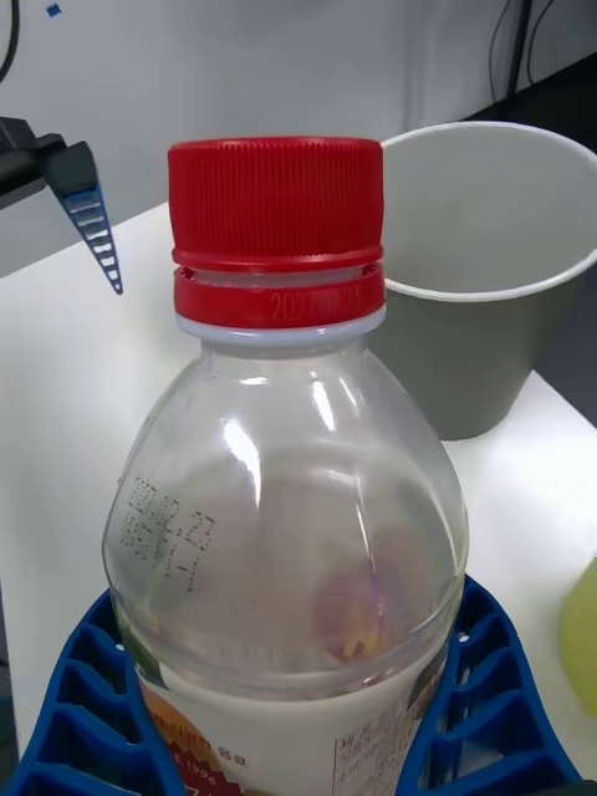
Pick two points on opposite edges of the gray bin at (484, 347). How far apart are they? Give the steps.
Physical size ~ 27.9 cm
Opposite edges: (472, 436), (496, 124)
Size in pixels = sqrt((496 - 472)**2 + (436 - 124)**2) = 313 px
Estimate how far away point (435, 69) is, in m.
1.82
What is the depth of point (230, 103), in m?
1.56
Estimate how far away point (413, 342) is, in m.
0.37
